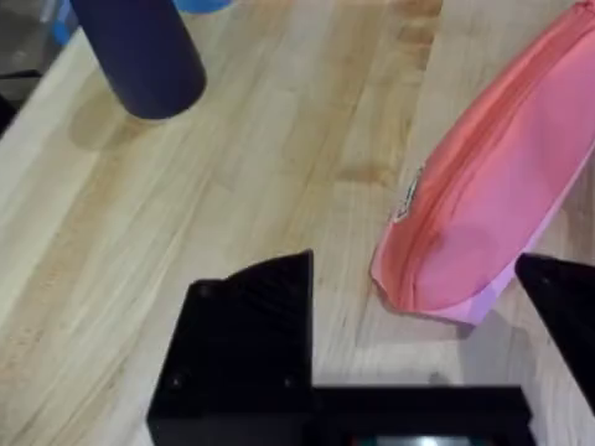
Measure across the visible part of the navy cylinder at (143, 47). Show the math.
Physical size ≈ 6.7 cm
Opposite edges: (103, 67), (185, 27)
Apparent size = √((185 - 103)² + (67 - 27)²) = 91 px
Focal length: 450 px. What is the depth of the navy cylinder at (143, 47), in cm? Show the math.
Depth = focal length × physical size / apparent size = 450 × 6.7 / 91 = 33.1 cm
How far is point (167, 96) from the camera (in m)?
0.350
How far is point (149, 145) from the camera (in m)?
0.355
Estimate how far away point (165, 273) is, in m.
0.309
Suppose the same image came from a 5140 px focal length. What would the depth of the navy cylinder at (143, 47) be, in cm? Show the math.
Depth = focal length × physical size / apparent size = 5140 × 6.7 / 91 = 378.4 cm
